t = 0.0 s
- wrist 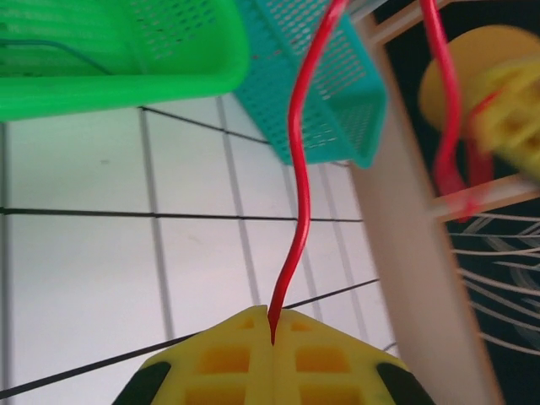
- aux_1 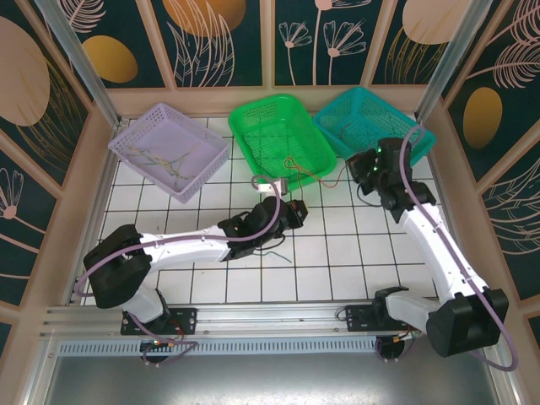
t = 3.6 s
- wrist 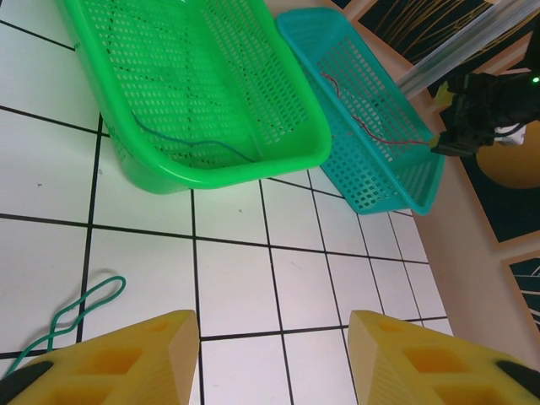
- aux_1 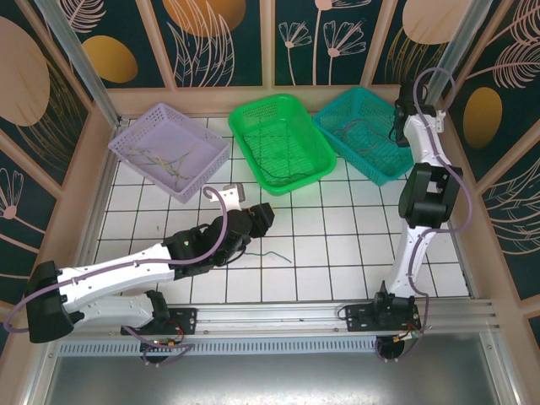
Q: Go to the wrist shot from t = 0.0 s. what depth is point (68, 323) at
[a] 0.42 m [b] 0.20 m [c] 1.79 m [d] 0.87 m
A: b
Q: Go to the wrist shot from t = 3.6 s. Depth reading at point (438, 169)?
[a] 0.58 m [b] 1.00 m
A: a
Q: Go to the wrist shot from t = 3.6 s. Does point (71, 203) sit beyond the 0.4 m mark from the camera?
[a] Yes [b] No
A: b
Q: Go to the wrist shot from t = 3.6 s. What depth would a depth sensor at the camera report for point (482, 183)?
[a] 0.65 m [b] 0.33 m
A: a
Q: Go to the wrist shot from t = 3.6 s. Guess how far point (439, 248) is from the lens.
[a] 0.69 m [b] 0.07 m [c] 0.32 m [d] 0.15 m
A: a
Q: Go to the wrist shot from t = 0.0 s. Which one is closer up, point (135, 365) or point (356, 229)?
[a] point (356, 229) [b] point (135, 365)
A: b
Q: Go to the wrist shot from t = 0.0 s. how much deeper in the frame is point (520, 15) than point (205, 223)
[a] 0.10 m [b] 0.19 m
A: b
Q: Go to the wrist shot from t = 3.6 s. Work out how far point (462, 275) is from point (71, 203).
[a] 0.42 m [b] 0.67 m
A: b
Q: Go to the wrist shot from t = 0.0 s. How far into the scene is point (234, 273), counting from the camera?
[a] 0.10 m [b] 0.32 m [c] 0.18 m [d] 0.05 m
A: b
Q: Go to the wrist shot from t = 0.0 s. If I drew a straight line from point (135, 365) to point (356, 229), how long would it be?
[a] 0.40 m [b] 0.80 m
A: a
